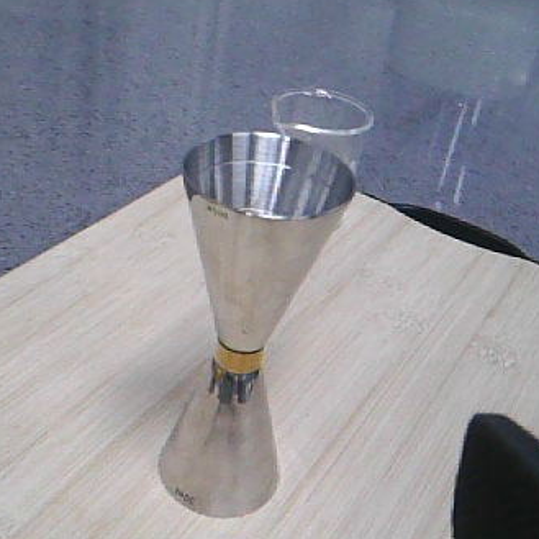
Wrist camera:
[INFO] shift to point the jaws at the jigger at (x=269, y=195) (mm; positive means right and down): [+16, -1]
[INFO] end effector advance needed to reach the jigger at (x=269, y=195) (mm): 126
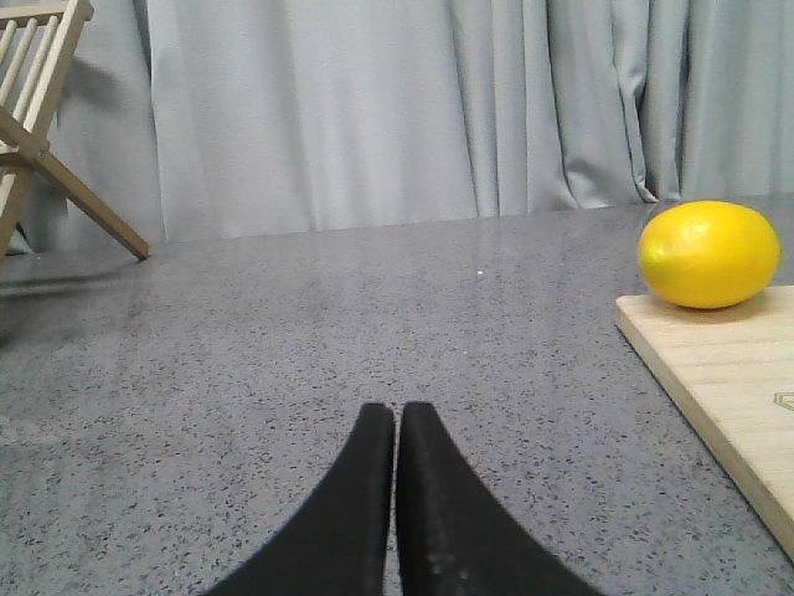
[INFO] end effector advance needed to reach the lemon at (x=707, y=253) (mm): 220
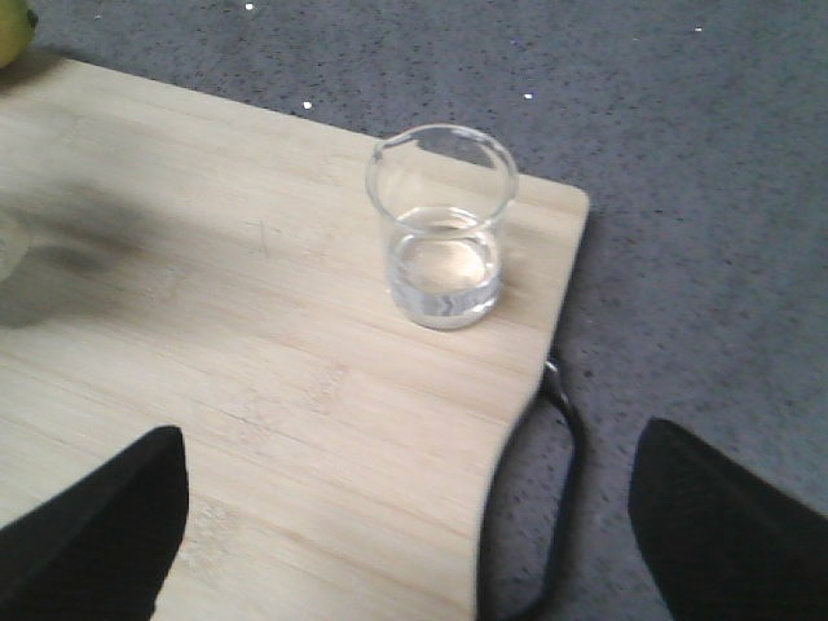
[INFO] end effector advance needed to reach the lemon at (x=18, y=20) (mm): 249
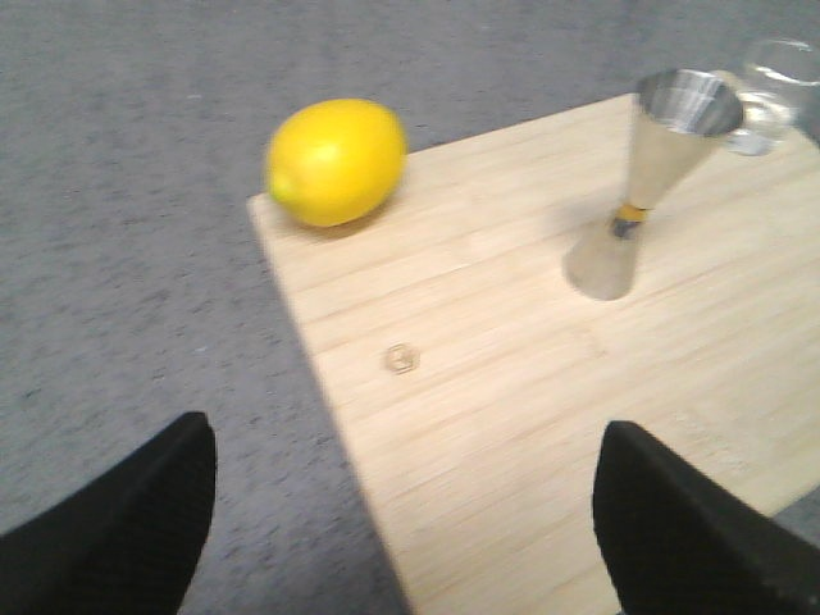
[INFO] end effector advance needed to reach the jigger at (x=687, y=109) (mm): 195
